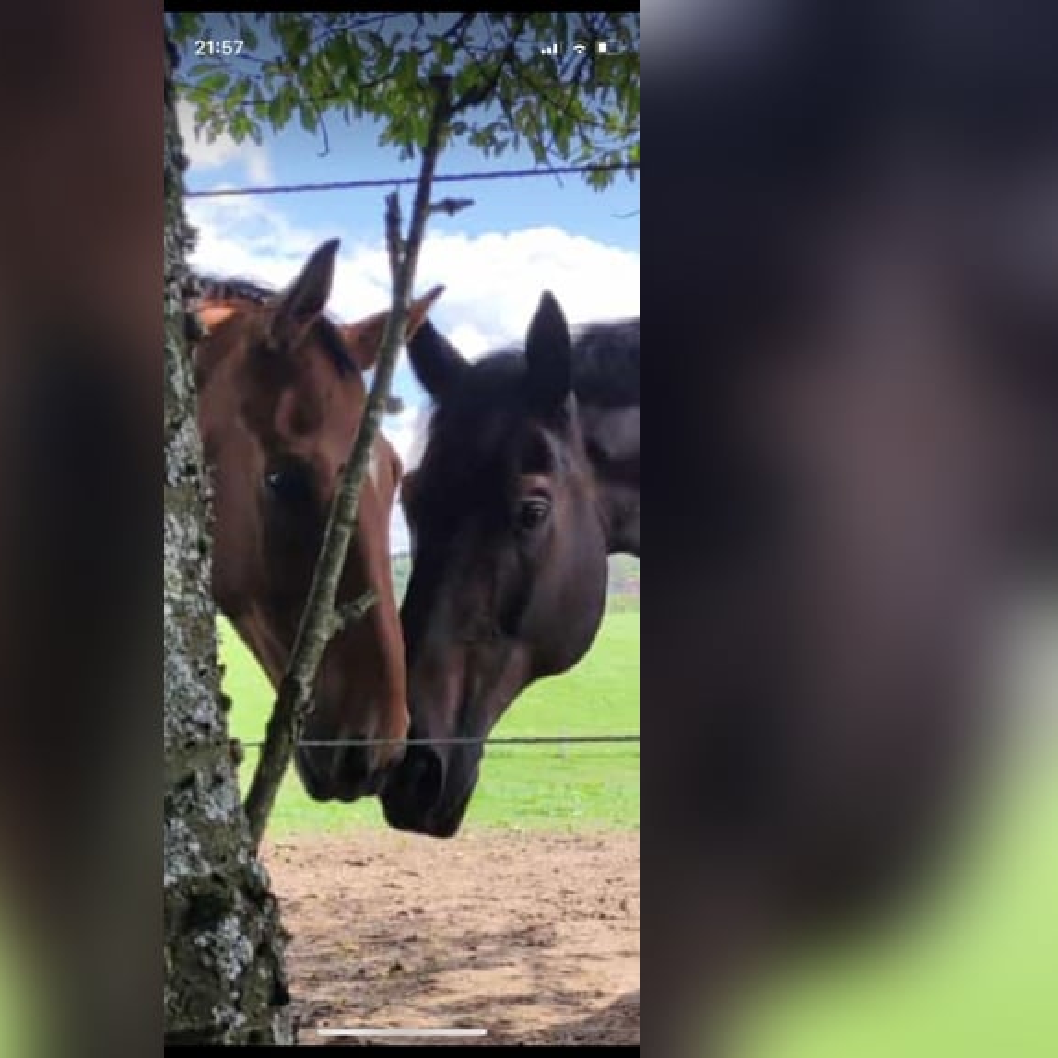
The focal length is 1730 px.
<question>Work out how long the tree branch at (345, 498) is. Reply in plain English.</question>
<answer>I'd say 0.88 metres.</answer>
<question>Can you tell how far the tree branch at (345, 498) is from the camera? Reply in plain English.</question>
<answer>That's 1.95 metres.</answer>
